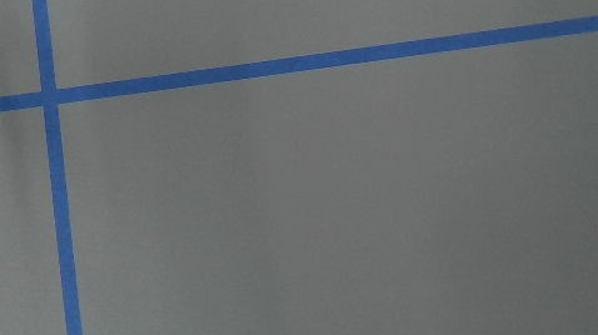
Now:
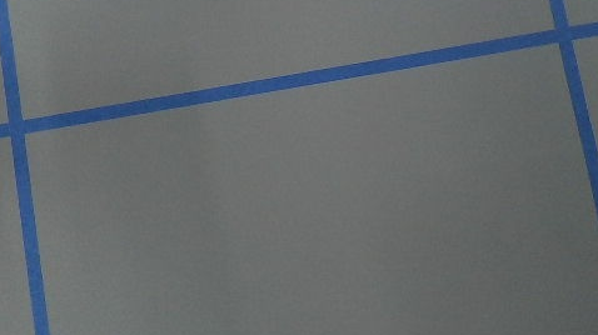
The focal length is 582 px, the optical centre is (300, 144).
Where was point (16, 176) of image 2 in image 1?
[49, 150]
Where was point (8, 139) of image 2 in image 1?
[40, 109]
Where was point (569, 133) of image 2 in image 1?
out of view
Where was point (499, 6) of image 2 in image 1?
out of view
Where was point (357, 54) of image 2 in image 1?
[420, 30]
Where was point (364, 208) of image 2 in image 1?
[422, 198]
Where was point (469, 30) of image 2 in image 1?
[545, 8]
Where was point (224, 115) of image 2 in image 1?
[274, 92]
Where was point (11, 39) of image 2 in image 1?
[46, 1]
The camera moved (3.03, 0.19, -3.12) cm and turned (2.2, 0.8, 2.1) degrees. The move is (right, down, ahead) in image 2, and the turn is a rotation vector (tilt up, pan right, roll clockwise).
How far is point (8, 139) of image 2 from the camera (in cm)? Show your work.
In image 1: (40, 109)
Lens distortion: small
With the camera's turn undone = (40, 109) rotated by (-2.2, -0.8, -2.1) degrees = (30, 141)
Parallax in x = 30 - 8 = 22 px
Pixels from centre = 30 - 300 = -270 px
Depth = (focal length × move right - pixels from centre × move ahead) / parallax = (582 × 3.03 - (-270) × (-3.12)) / 22 = (1763.46 - 842.4) / 22 = 921.06 / 22 = 41.9 cm
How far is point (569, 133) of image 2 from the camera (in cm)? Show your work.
In image 1: out of view, so can't triangulate
Depth ≈ 40.8 cm
